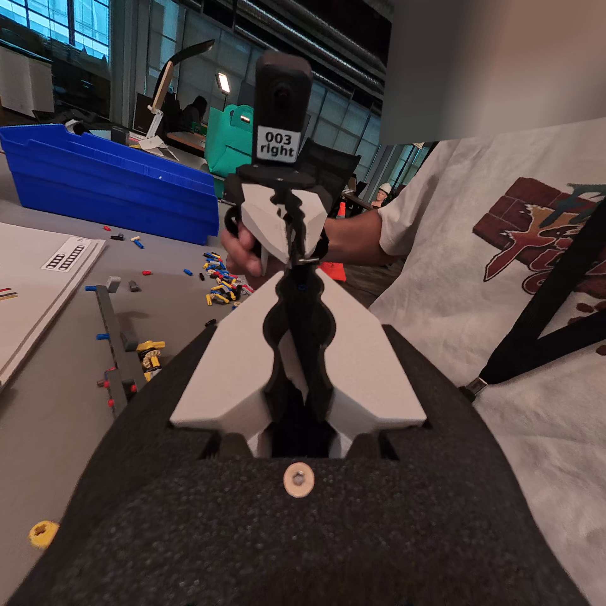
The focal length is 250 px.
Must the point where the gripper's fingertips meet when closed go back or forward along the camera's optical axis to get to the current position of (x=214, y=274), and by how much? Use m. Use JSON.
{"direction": "forward", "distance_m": 0.262}

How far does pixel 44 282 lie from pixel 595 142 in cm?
50.5

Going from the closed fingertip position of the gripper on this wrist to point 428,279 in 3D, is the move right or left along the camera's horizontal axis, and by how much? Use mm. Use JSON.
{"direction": "right", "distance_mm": 132}

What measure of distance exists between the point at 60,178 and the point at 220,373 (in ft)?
1.62

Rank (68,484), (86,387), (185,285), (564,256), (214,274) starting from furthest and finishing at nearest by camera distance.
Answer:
(214,274)
(185,285)
(86,387)
(564,256)
(68,484)

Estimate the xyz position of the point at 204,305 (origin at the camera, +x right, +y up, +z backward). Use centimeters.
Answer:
(-13.3, -0.4, -34.5)

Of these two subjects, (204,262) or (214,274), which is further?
(204,262)

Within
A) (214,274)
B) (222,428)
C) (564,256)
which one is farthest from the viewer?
(214,274)

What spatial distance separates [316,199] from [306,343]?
186 mm

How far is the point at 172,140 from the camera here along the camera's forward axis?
241.5 cm

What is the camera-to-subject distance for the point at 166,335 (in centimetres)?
27.7

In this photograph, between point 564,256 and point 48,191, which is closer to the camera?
point 564,256

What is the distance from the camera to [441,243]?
0.888 feet

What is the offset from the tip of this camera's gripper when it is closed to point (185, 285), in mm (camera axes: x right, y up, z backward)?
(-171, 11, -216)

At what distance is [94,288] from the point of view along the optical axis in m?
0.25

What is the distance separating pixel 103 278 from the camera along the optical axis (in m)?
0.32

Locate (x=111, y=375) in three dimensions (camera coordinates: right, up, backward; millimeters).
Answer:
(-145, -55, -192)

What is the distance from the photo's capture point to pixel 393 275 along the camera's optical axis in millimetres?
3538

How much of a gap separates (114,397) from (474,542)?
21.6cm

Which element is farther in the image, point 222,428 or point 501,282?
point 501,282

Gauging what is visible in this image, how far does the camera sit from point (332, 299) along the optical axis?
0.363 feet

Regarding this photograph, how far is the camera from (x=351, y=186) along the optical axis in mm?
4664

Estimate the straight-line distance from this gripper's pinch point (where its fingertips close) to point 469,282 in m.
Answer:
0.17

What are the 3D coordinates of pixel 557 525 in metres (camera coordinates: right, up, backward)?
(0.152, -0.133, -0.152)

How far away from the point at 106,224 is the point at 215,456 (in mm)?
517

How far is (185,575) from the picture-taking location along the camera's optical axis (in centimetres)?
3.9

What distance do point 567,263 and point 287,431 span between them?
0.792 feet
